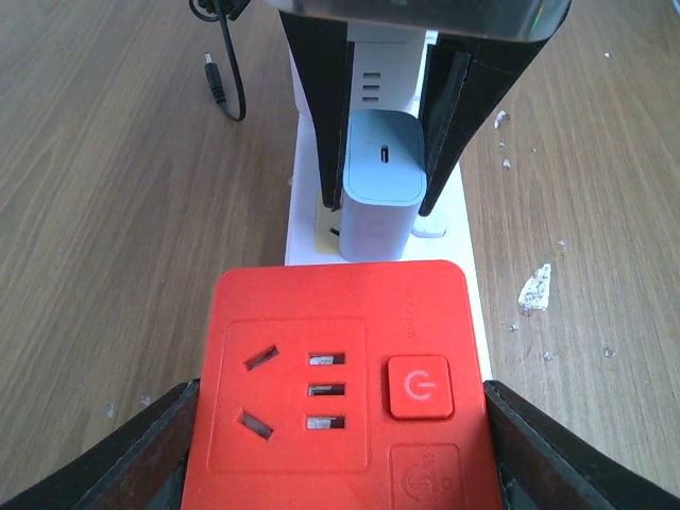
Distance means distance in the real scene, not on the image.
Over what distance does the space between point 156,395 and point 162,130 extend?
15.5 centimetres

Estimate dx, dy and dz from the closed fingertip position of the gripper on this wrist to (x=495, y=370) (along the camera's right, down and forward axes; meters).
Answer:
(0.067, 0.014, 0.084)

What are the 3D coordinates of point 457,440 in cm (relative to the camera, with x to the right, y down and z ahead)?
(2.3, 3.4, 7.9)

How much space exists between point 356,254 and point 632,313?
0.136 meters

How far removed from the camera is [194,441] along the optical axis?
0.082 metres

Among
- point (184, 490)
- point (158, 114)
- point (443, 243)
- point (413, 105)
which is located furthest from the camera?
point (158, 114)

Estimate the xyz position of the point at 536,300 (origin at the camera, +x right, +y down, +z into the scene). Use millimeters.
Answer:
(93, 19, 195)

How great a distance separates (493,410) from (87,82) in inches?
11.89

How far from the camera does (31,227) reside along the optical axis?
0.213 m

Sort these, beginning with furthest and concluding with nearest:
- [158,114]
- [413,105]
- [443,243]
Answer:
[158,114], [413,105], [443,243]

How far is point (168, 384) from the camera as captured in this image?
17.6 centimetres

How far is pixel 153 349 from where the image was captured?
18.3cm

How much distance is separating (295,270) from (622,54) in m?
0.309

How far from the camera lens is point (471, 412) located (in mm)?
80

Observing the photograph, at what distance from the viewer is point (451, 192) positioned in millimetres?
186

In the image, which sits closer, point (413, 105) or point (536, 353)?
point (536, 353)

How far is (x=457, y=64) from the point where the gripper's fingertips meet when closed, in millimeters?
99

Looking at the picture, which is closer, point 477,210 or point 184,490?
point 184,490

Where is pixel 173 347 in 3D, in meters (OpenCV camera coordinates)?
(-0.073, 0.039, 0.183)

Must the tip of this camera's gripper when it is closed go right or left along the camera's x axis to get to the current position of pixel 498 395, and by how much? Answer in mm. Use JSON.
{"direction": "right", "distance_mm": 32}

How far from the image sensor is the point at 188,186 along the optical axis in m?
0.226

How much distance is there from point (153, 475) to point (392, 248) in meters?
0.108

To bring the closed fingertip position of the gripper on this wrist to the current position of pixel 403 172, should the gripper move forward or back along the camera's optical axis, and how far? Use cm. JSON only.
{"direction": "forward", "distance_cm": 4.2}

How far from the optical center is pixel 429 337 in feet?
0.289

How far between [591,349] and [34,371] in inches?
9.60

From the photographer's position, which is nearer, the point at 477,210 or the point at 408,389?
the point at 408,389

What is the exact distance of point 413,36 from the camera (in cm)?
15.7
